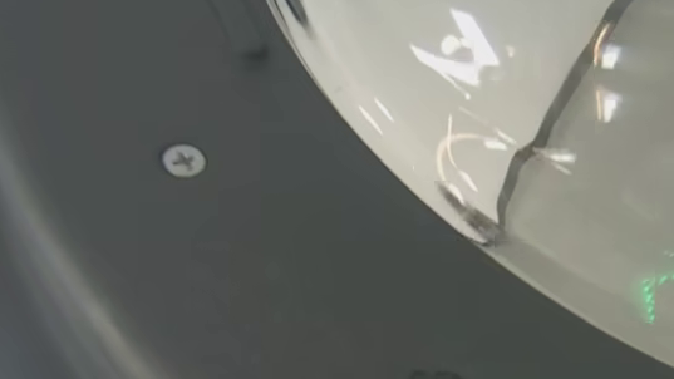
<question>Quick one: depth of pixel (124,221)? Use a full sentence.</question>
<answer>From where the picture was taken, pixel (124,221) is about 11.8 cm away.</answer>
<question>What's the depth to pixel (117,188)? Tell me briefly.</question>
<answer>Pixel (117,188) has a depth from the camera of 12.0 cm.</answer>
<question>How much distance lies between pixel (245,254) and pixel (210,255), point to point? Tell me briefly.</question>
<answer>Pixel (245,254) and pixel (210,255) sit about 0.6 cm from each other.</answer>
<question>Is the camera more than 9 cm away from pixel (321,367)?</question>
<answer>Yes.</answer>
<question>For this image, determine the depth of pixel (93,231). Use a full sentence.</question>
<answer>The distance from the camera to pixel (93,231) comes out to 11.7 cm.</answer>
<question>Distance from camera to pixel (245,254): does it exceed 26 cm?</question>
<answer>No.</answer>
